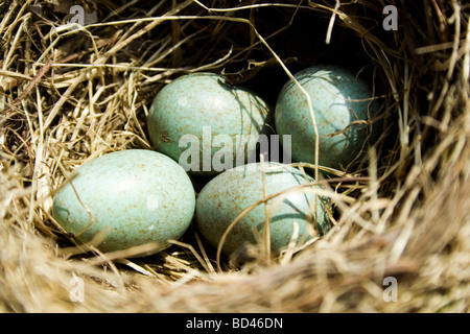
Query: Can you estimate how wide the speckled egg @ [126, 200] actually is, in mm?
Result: 19 millimetres
